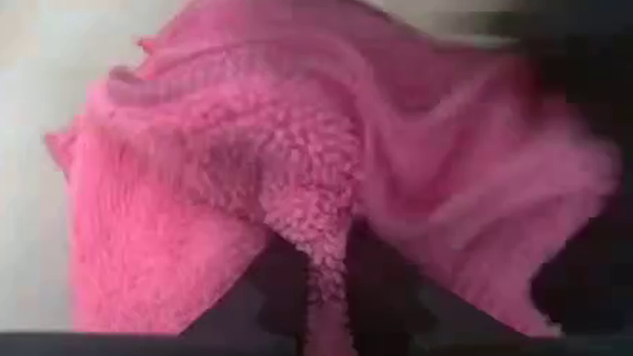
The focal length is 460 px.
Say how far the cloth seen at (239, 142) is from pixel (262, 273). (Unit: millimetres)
29
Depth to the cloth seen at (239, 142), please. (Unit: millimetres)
92
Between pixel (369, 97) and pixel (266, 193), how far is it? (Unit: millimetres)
30
